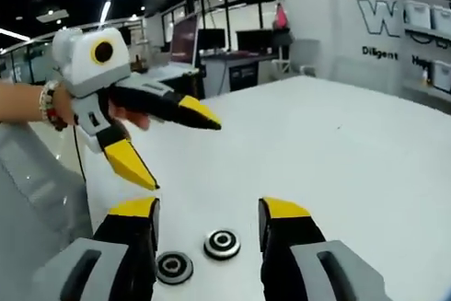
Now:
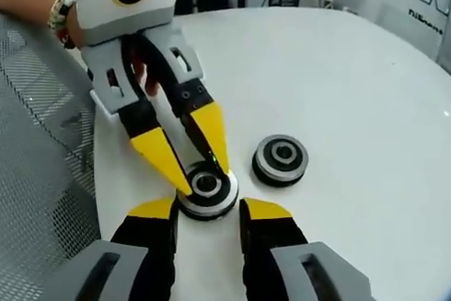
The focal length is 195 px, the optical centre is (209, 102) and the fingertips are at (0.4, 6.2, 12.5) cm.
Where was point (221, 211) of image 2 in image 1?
[184, 278]
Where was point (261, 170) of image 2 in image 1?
[210, 252]
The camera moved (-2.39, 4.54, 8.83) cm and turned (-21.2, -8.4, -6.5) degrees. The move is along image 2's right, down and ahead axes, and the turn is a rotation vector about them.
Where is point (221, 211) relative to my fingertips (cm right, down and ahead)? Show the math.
In image 1: (184, 278)
Lens distortion: too large to triangulate
Depth by eye ≈ 11.1 cm
Right of the camera ≈ 0.8 cm
Down from the camera ≈ 7.0 cm
From the fingertips = (right, down, depth) - fingertips = (0.8, 7.0, 11.1) - (0.4, 6.2, 12.5) = (0.4, 0.8, -1.4) cm
Would closing now pinch that exact spot? yes
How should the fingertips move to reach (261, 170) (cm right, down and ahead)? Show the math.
In image 1: (210, 252)
Lens distortion: too large to triangulate
Depth by eye ≈ 13.2 cm
Right of the camera ≈ 3.8 cm
Down from the camera ≈ 4.9 cm
From the fingertips = (right, down, depth) - fingertips = (3.8, 4.9, 13.2) - (0.4, 6.2, 12.5) = (3.4, -1.3, 0.7) cm
Would closing now pinch that exact spot? maybe
